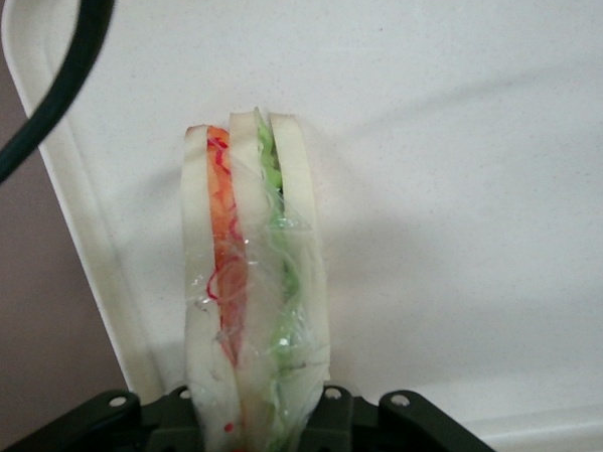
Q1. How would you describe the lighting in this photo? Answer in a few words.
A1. Dim, with soft shadows

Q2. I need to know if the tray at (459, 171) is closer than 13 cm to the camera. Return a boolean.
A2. false

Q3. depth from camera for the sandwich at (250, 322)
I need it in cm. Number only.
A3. 10.8

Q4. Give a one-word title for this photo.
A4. Sandwich

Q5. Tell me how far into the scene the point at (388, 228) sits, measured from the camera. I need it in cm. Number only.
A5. 17.6

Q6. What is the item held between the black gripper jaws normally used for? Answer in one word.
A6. Eating

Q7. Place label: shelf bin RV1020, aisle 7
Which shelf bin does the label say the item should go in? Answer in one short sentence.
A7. It should go in shelf bin RV1020.

